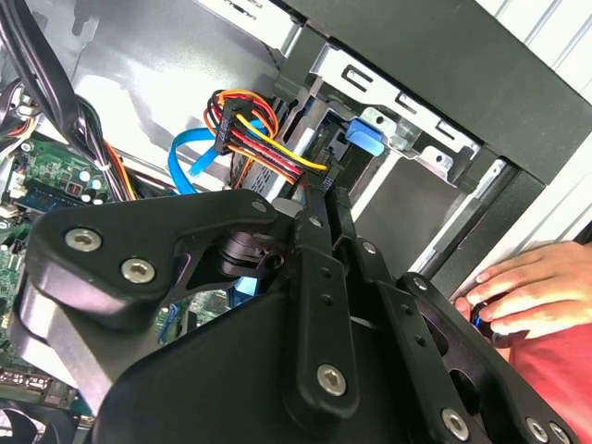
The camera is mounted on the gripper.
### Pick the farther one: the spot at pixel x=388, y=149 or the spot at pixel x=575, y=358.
the spot at pixel x=575, y=358

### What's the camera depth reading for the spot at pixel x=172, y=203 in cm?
9.4 centimeters

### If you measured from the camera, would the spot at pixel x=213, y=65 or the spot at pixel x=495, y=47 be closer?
the spot at pixel x=495, y=47

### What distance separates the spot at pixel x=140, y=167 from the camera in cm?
30.7 centimeters

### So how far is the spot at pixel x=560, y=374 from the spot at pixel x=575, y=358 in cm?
2.6 centimeters

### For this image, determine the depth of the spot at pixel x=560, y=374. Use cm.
40.2 centimeters

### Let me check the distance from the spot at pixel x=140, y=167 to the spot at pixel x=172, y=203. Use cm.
23.8 centimeters

